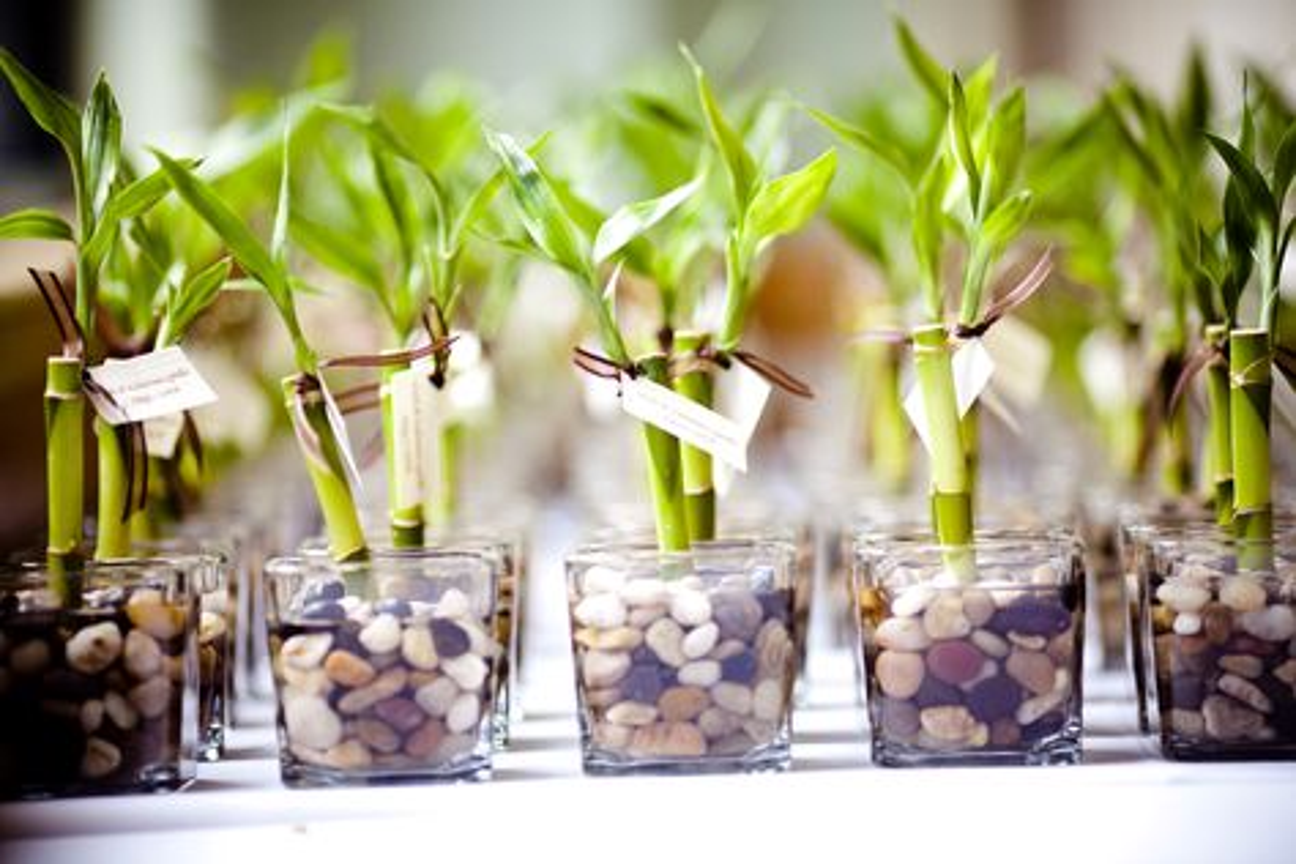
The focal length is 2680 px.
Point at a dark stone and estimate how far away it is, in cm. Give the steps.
Location: (1032, 619)
Opposite edges: (991, 619), (1070, 616)
Span in pixels = √((1070 − 991)² + (619 − 616)²) = 79 px
Real span ≈ 2.4 cm
Distance = focal length × real span / span in pixels = 2680 × 2.4 / 79 = 81.4 cm
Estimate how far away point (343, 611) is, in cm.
80.1
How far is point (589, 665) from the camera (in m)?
0.815
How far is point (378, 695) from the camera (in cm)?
80.0
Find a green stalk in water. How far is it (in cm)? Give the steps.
Location: (64, 468)
Opposite edges: (64, 359), (66, 602)
Span in pixels = √((66 − 64)² + (602 − 359)²) = 243 px
Real span ≈ 7.4 cm
Distance = focal length × real span / span in pixels = 2680 × 7.4 / 243 = 81.6 cm
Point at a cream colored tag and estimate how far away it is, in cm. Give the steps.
Location: (149, 386)
Opposite edges: (88, 395), (203, 381)
Span in pixels = √((203 − 88)² + (395 − 381)²) = 116 px
Real span ≈ 3.6 cm
Distance = focal length × real span / span in pixels = 2680 × 3.6 / 116 = 83.2 cm
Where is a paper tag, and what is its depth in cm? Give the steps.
Location: (406, 438)
Opposite edges: (403, 370), (408, 507)
Span in pixels = √((408 − 403)² + (507 − 370)²) = 137 px
Real span ≈ 4.4 cm
Distance = focal length × real span / span in pixels = 2680 × 4.4 / 137 = 86.1 cm
